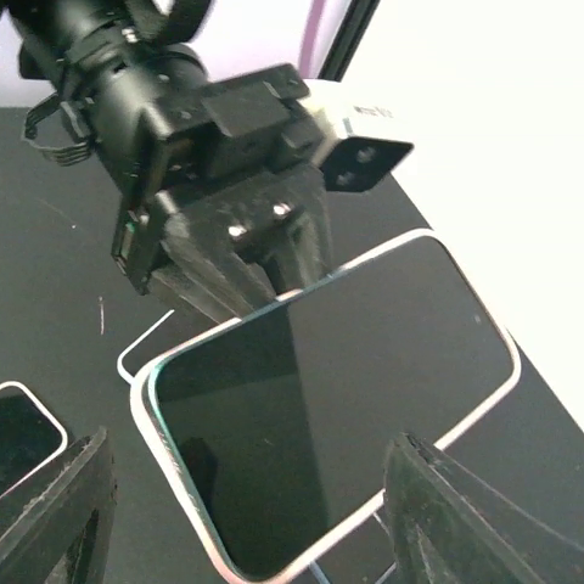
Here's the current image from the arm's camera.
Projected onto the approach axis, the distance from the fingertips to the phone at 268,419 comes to 4.3cm.
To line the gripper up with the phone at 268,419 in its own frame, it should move 0.6cm right and 2.7cm down.
